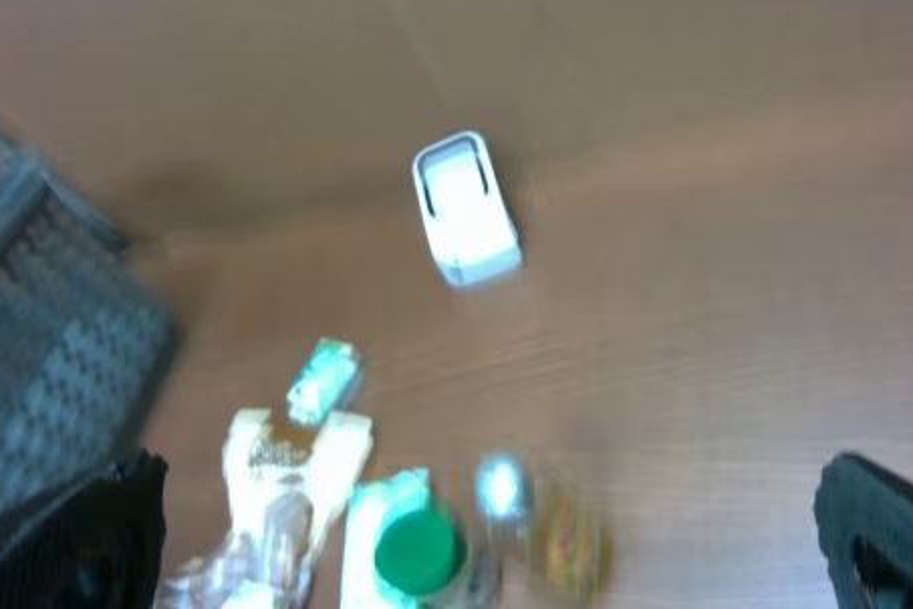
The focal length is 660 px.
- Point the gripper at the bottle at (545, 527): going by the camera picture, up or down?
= down
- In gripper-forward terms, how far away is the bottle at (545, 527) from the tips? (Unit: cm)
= 21.8
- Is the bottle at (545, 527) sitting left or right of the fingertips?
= right
